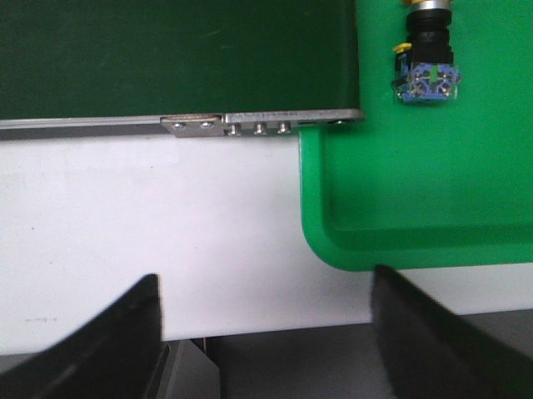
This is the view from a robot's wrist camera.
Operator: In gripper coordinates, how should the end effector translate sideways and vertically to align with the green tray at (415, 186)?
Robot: right: 107 millimeters, down: 30 millimeters
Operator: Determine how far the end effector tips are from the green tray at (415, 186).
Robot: about 210 millimeters
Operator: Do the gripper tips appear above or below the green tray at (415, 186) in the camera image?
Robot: below
